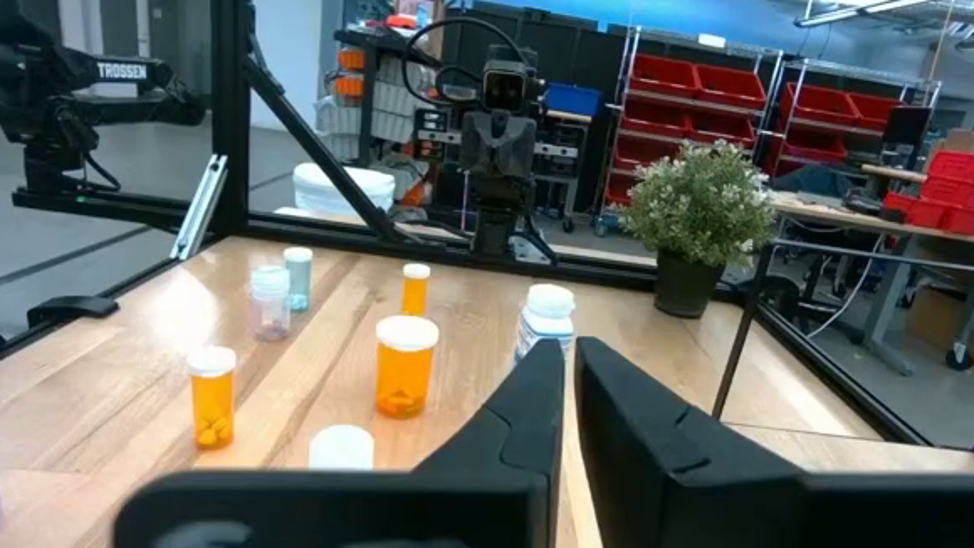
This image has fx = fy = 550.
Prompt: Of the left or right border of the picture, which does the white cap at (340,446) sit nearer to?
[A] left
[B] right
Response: [A]

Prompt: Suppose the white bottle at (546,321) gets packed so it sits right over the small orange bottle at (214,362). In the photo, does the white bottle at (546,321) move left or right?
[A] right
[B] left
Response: [B]

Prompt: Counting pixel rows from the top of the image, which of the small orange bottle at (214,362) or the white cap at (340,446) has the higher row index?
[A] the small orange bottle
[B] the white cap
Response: [B]

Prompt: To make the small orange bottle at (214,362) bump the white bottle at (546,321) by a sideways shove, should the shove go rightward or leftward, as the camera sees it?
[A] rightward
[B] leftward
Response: [A]

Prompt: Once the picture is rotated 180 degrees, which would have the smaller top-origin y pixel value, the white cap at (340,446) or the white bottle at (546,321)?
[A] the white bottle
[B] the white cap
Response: [B]

